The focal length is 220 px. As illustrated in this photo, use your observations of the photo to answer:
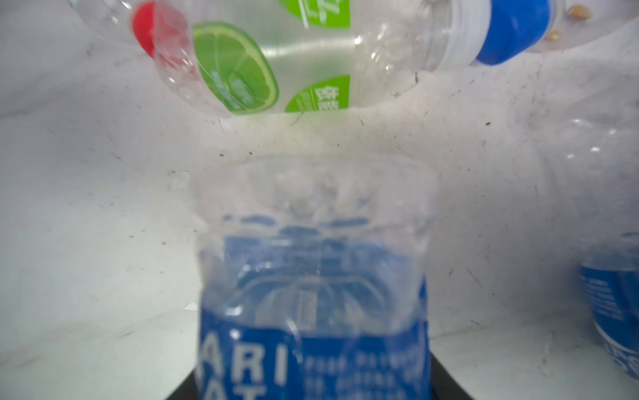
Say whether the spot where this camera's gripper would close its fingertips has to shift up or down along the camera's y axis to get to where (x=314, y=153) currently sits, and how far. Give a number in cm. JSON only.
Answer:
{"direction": "up", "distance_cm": 7.5}

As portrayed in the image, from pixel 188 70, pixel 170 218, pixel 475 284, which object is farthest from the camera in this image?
pixel 170 218

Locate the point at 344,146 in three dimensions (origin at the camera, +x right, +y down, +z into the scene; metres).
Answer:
(0.019, -0.029, 0.148)

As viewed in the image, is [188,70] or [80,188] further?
[80,188]

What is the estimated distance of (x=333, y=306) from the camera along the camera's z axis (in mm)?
70

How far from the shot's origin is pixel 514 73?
141 millimetres

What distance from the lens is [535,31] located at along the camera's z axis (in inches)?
4.22

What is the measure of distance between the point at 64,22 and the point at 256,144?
0.655 feet

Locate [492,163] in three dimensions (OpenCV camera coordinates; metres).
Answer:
(0.107, -0.017, 0.136)

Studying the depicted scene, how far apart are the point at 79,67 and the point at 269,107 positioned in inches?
6.90

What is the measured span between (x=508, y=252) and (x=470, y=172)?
48 millimetres

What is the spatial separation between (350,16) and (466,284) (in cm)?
14.4

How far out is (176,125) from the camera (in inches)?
6.40

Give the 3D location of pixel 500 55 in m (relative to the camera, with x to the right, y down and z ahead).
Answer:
(0.094, -0.066, 0.114)

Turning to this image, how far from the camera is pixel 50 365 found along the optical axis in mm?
154

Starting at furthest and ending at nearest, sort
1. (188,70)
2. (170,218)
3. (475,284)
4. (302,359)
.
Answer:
(170,218) > (475,284) > (188,70) > (302,359)

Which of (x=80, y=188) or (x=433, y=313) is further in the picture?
(x=80, y=188)

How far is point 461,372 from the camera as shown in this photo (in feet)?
0.412

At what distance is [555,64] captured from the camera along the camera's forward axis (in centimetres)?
13.9

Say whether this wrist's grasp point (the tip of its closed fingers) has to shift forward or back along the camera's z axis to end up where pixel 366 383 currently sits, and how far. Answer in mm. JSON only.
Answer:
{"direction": "back", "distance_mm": 39}

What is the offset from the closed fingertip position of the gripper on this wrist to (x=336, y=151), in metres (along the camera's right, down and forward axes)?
(0.015, -0.076, 0.053)

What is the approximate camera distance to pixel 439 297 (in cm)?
13.1

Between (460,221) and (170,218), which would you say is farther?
(170,218)

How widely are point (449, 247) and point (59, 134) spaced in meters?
0.290

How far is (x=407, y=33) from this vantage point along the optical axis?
100mm

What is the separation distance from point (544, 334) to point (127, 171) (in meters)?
0.279

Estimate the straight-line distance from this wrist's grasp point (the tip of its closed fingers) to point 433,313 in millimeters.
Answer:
80
